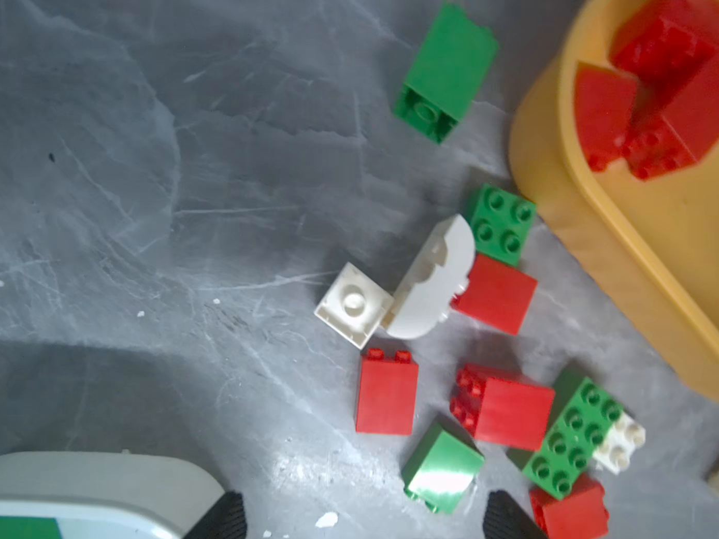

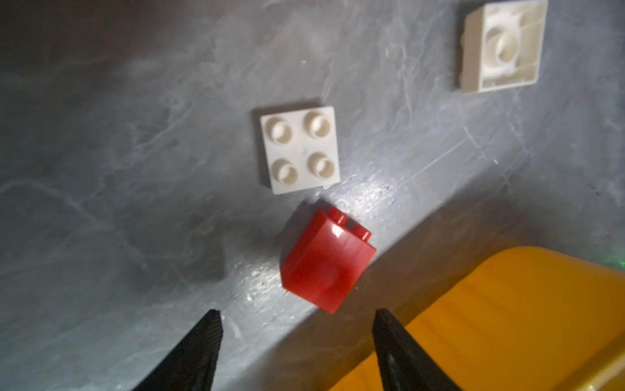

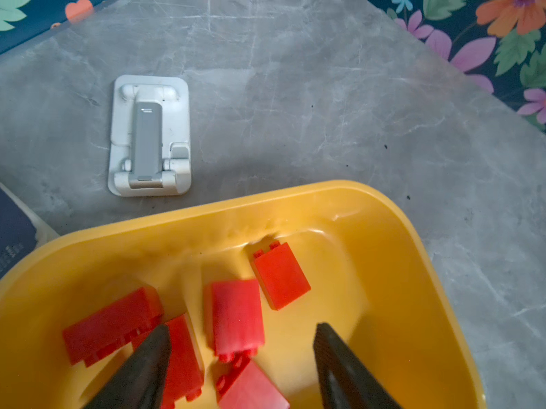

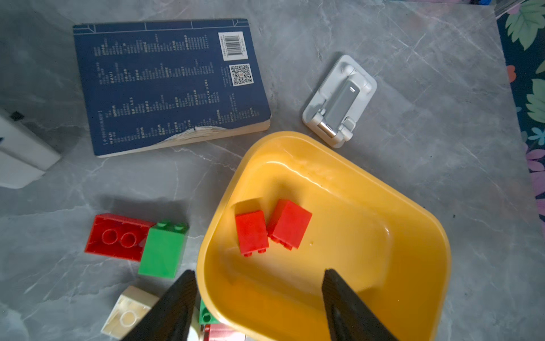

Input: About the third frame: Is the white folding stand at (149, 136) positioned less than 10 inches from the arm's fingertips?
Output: yes
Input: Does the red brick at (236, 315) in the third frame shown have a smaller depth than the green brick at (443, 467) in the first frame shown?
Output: yes
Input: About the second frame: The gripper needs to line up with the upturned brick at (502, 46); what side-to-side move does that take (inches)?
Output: 3.6 inches right
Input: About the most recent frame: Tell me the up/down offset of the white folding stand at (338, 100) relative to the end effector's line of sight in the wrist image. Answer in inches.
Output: 2.2 inches up
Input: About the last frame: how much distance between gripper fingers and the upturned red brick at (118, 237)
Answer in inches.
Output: 6.1 inches
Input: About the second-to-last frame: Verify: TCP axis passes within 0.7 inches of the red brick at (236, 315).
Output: no
